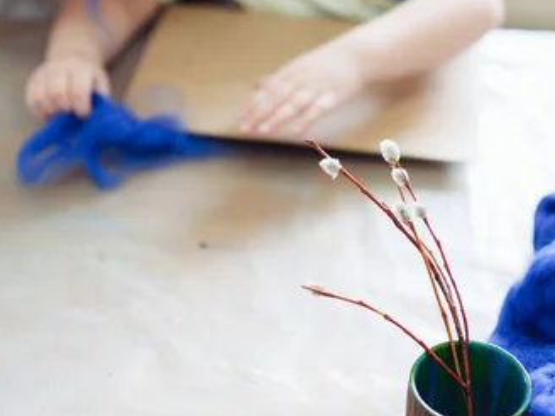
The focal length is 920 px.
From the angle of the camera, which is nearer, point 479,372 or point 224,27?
point 479,372

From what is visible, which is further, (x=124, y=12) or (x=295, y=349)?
(x=124, y=12)

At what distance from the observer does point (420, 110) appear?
0.84 m

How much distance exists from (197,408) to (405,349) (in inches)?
6.0

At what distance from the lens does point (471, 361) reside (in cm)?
56

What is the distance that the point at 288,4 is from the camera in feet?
3.26

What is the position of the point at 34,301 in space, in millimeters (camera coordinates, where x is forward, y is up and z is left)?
(698, -70, 180)

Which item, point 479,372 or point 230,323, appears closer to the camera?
point 479,372

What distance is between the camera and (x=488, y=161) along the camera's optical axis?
819 millimetres

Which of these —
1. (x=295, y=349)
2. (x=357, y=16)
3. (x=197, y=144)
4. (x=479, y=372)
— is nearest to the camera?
(x=479, y=372)

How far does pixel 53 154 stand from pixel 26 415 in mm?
274

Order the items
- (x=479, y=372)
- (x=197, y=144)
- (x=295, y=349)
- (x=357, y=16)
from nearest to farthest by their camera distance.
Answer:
1. (x=479, y=372)
2. (x=295, y=349)
3. (x=197, y=144)
4. (x=357, y=16)

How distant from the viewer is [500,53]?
0.94 meters

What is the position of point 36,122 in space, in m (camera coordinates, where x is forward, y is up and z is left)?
(0.87, 0.08, 0.22)

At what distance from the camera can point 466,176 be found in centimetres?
80

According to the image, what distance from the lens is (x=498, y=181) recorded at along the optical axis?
797mm

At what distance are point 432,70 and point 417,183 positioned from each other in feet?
0.48

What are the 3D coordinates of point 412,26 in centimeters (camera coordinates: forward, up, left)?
(84, 17, -12)

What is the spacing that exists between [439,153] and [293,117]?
0.13m

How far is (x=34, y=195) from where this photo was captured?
80 centimetres

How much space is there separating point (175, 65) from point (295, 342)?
0.35 metres

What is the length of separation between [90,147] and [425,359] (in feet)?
1.28

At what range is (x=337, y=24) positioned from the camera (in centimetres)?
96
